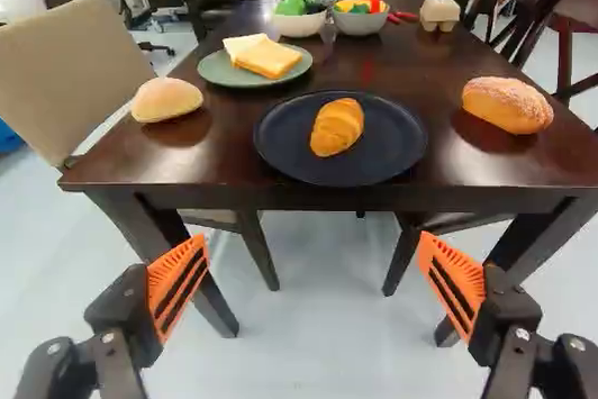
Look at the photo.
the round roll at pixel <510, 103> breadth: 6.9 cm
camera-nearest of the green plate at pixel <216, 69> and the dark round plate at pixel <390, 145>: The dark round plate
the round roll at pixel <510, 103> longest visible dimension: 12.6 cm
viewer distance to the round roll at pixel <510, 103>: 37.1 cm
